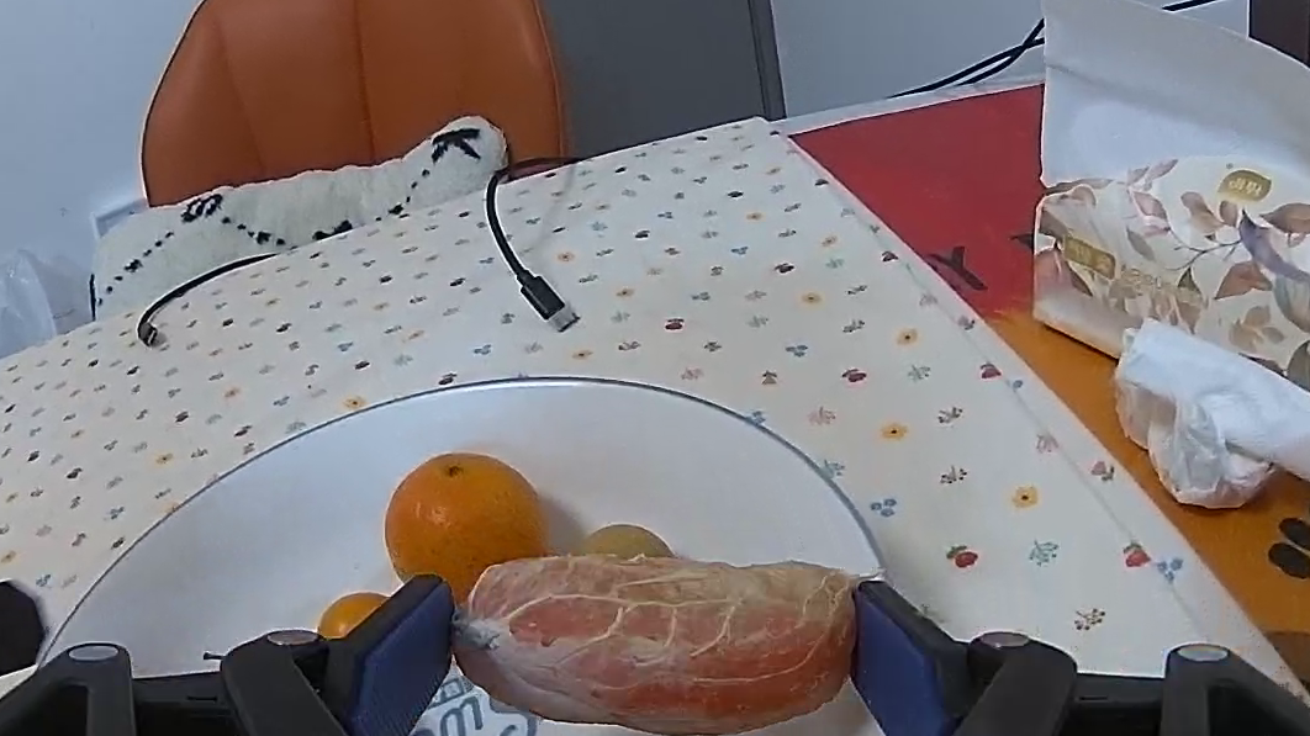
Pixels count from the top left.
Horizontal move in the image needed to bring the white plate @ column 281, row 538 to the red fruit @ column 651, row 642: right.
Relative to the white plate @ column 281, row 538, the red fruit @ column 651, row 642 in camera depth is closer.
